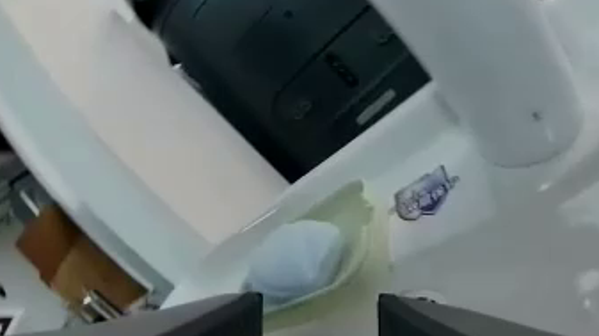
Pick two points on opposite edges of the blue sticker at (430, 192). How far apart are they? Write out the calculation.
True size ≈ 3.8 cm
Opposite edges: (396, 213), (457, 177)
Apparent size = √((457 - 396)² + (213 - 177)²) = 71 px
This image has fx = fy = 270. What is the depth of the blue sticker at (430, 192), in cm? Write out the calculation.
Distance from the camera = focal length × true size / apparent size = 270 × 3.8 / 71 = 14.5 cm
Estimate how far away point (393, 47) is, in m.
0.494
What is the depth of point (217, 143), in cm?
48.6
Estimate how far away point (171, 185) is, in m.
0.365
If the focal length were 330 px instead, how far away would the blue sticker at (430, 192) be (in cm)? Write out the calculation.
Distance from the camera = focal length × true size / apparent size = 330 × 3.8 / 71 = 17.7 cm
